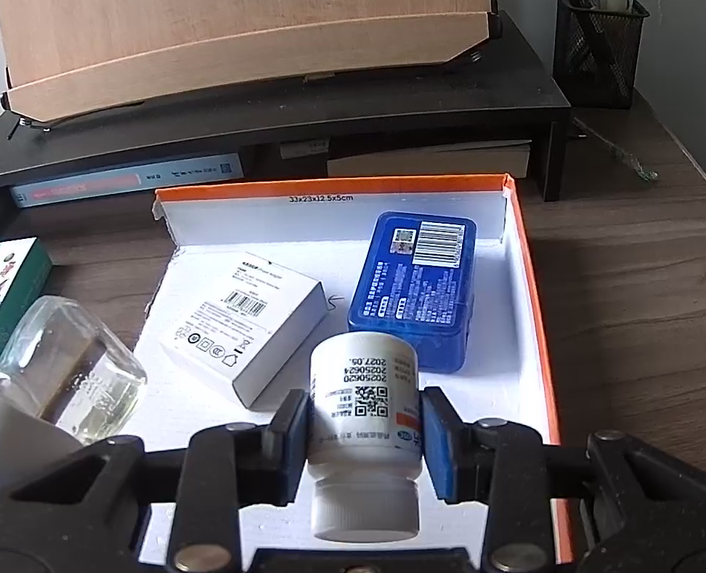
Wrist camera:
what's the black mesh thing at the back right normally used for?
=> holding pens and stationery
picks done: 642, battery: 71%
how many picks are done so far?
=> 642 picks are done so far.
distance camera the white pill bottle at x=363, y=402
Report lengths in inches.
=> 5.1 inches.
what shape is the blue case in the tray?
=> rectangular with rounded corners
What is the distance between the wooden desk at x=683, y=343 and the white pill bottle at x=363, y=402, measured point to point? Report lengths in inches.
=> 9.2 inches.
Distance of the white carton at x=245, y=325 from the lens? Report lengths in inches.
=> 11.1 inches.
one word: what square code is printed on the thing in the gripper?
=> QR
